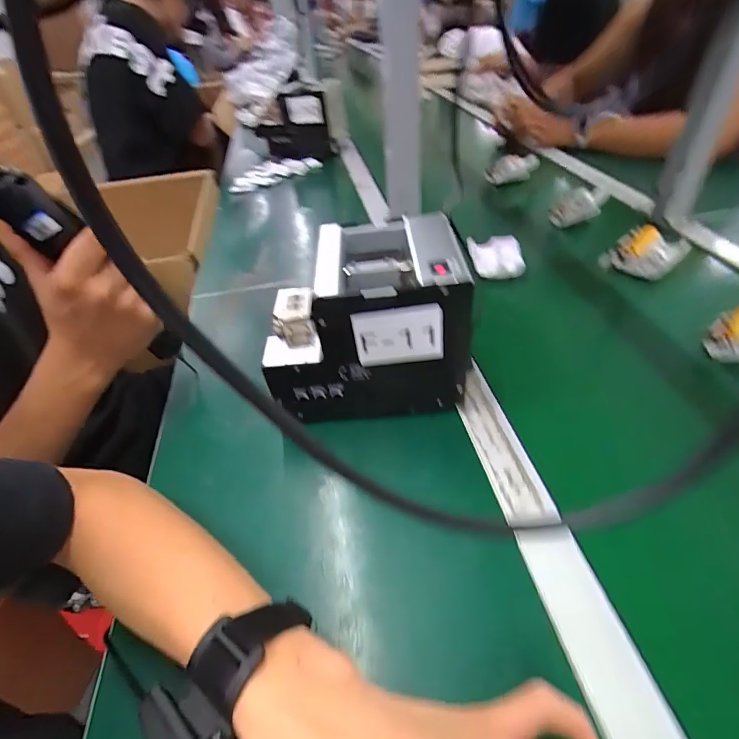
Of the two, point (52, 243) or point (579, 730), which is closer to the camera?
point (579, 730)

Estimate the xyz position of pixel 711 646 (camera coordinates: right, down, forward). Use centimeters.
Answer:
(26.6, 21.5, 32.4)

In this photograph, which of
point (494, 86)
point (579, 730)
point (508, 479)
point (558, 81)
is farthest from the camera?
point (494, 86)

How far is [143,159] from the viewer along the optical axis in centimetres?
128.8

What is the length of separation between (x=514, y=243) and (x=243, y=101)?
4.407 ft

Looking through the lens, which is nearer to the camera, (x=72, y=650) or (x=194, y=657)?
(x=194, y=657)

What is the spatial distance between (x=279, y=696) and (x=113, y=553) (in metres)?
0.140

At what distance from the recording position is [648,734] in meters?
0.232

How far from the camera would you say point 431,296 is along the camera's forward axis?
32.1 centimetres

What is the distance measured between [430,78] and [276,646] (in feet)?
6.906

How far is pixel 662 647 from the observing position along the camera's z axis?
0.335 meters

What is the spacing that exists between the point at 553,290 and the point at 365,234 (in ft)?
1.307

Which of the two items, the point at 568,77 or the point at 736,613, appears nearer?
the point at 736,613

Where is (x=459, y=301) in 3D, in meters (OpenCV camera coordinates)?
(0.071, -0.053, 0.326)

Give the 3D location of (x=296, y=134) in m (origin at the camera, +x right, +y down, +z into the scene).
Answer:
(-0.179, -0.576, 1.023)

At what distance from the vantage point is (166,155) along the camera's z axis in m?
1.239

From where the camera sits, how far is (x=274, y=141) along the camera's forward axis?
42.02 inches

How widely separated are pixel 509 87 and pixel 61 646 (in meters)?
1.821

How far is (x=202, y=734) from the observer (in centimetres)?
20.7

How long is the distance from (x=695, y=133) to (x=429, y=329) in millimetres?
532

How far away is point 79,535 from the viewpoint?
0.271 m

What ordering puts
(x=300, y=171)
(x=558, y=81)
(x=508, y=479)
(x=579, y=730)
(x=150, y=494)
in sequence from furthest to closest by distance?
(x=558, y=81), (x=300, y=171), (x=508, y=479), (x=150, y=494), (x=579, y=730)

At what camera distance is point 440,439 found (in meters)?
0.390
